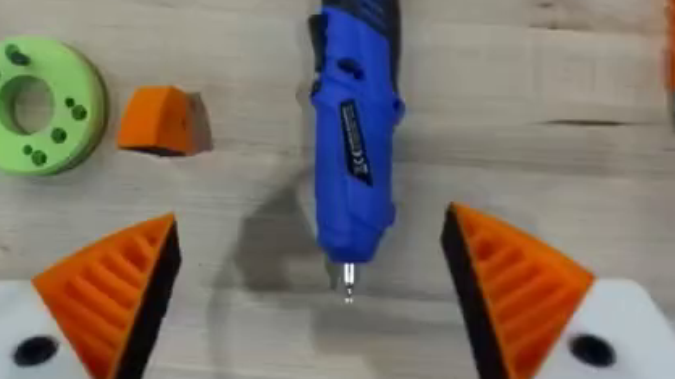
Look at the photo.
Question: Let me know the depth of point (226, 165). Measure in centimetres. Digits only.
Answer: 38.3

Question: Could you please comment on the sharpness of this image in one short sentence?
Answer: The image is somewhat soft and blurry, with little fine detail.

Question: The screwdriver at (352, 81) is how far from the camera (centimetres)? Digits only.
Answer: 34.5

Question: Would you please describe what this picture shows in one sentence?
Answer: A blue and black powered screwdriver lies on a pale wooden surface between two orange and black gripper fingers, with a light-green ring-shaped part and a small orange piece to its left.

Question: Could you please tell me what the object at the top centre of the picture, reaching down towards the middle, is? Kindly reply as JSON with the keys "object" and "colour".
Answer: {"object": "powered screwdriver", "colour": "blue and black"}

